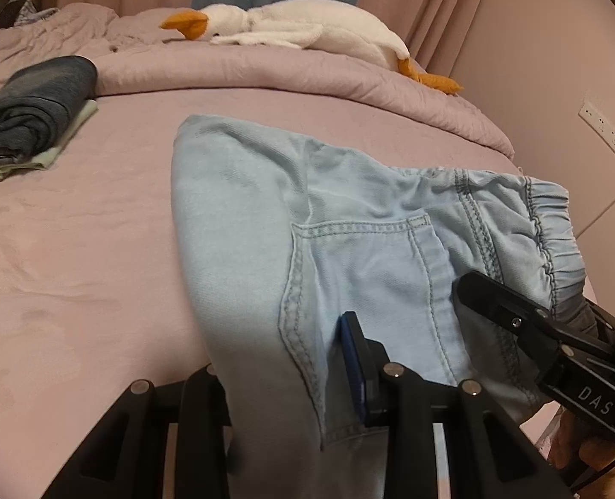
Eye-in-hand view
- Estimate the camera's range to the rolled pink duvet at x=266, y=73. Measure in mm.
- 409 mm
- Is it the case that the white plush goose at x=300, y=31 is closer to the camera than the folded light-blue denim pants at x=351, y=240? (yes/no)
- no
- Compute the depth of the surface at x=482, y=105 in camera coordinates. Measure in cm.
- 104.7 cm
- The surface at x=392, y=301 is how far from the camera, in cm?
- 12.6 cm
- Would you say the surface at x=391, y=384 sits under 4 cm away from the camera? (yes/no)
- no
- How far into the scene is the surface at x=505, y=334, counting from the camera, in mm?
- 106 mm
